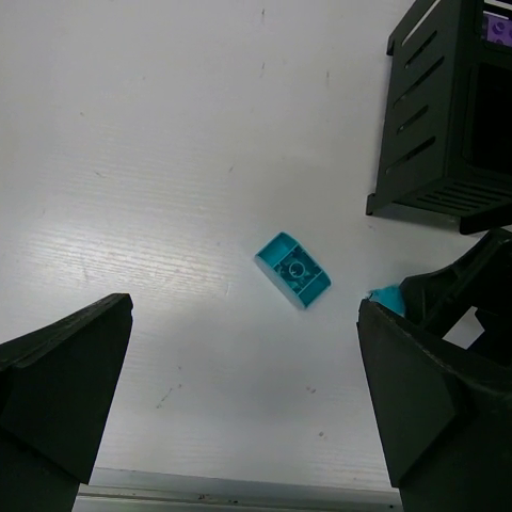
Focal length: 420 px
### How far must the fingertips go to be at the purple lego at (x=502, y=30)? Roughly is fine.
0.35m

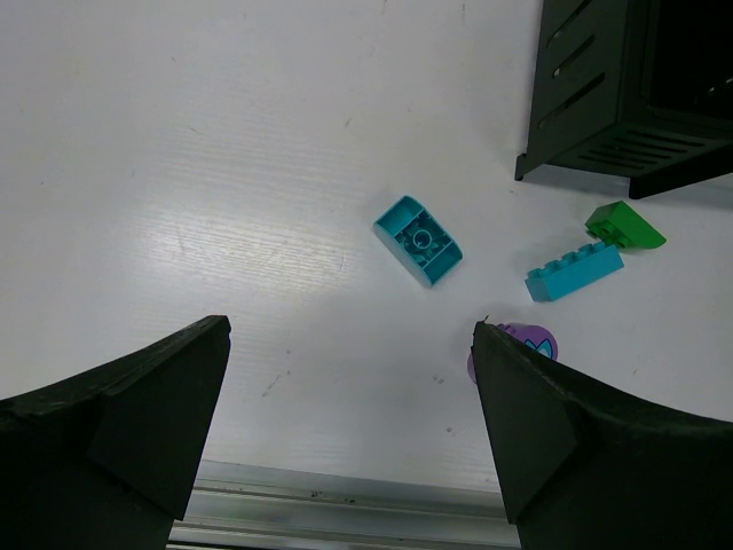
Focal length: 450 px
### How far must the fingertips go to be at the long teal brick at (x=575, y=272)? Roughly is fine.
0.25m

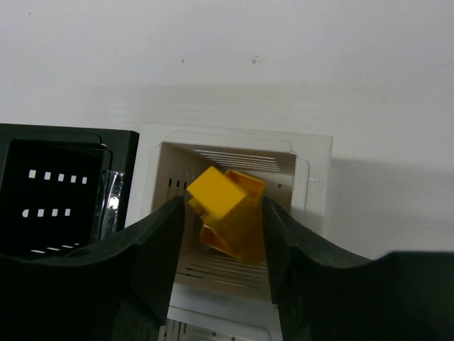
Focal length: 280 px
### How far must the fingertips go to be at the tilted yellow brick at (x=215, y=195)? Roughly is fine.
0.01m

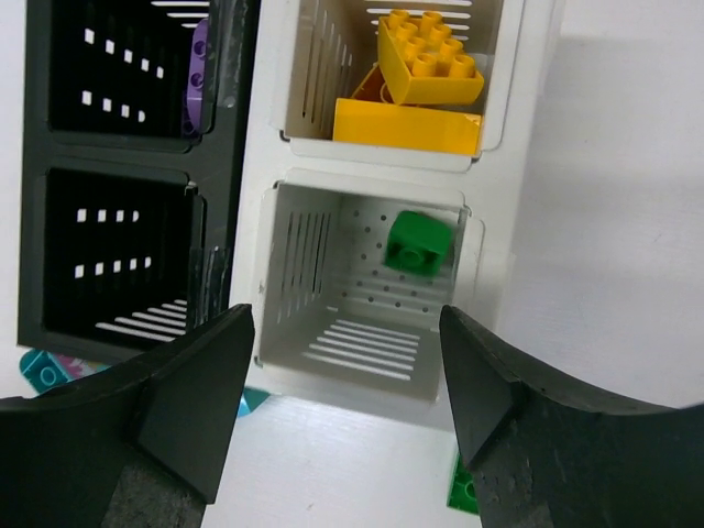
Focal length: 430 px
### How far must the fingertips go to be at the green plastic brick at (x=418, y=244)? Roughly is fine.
0.10m

